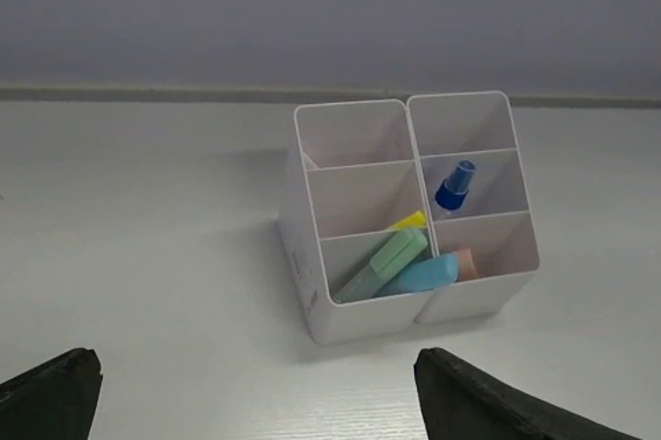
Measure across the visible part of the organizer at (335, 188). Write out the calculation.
Real span ≈ 19.3 cm
Edge pixels: (382, 100), (425, 324)
Span in pixels = √((425 - 382)² + (324 - 100)²) = 228 px
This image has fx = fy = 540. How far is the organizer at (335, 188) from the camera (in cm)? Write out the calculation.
Depth = focal length · real span / span in pixels = 540 · 19.3 / 228 = 45.7 cm
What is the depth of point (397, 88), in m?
0.668
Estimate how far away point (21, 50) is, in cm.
56.1
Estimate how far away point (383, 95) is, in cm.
66.3
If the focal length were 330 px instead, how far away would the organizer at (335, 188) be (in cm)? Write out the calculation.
Depth = focal length · real span / span in pixels = 330 · 19.3 / 228 = 27.9 cm
